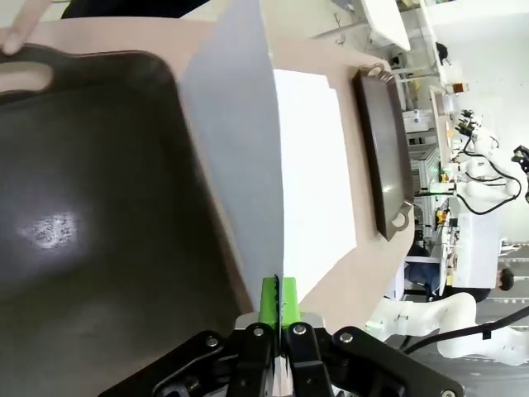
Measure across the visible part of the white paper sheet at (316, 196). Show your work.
Real span ≈ 32.4 cm
Endpoints: (311, 75), (320, 278)
Span in the image = √((320 − 311)² + (278 − 75)²) = 203 px
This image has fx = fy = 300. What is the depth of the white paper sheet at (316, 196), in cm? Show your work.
Distance = focal length × real span / span in the image = 300 × 32.4 / 203 = 47.9 cm
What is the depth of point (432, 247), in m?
2.267
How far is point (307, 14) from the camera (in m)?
2.098
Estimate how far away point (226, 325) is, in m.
0.288
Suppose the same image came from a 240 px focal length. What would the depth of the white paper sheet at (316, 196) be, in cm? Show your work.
Distance = focal length × real span / span in the image = 240 × 32.4 / 203 = 38.3 cm
